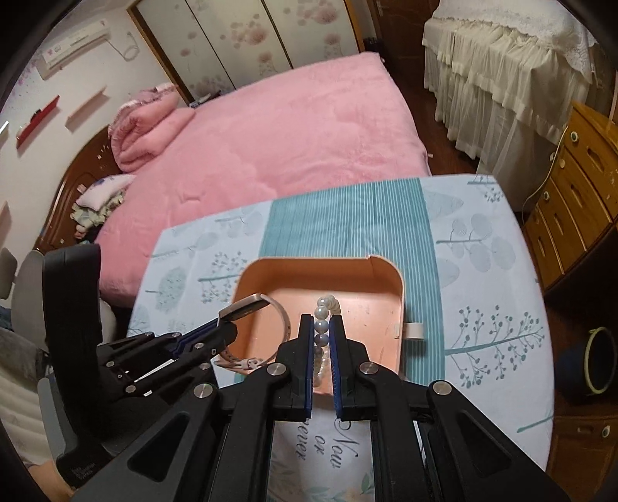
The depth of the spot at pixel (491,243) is 235 mm.
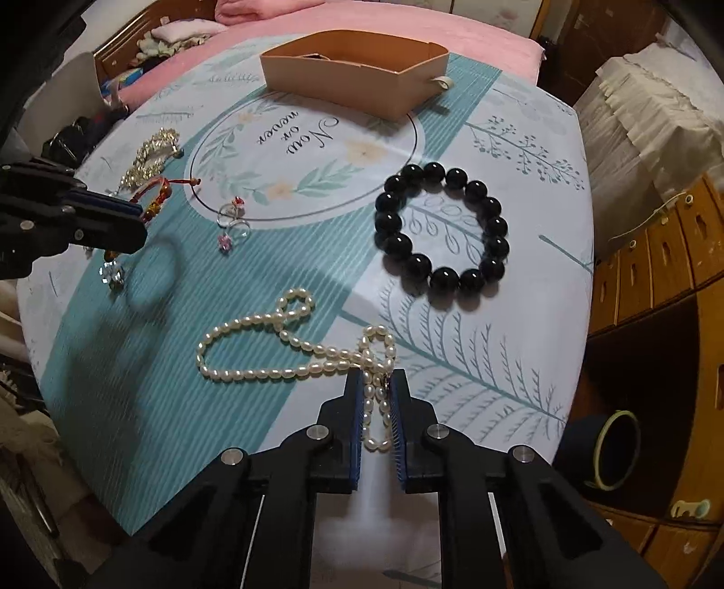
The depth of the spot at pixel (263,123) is 195 mm.
